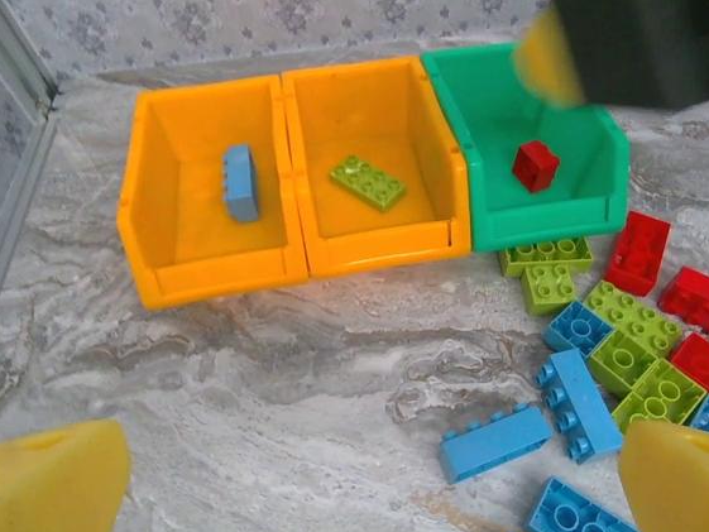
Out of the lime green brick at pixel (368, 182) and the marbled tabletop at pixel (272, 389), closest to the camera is the marbled tabletop.
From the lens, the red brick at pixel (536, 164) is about 16 inches away.
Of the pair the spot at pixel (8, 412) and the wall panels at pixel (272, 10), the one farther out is the wall panels at pixel (272, 10).
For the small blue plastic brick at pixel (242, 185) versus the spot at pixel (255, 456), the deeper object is the small blue plastic brick at pixel (242, 185).
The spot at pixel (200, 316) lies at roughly 15 inches from the camera.
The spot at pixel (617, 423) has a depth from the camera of 12 inches.
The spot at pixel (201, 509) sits 12 inches from the camera.
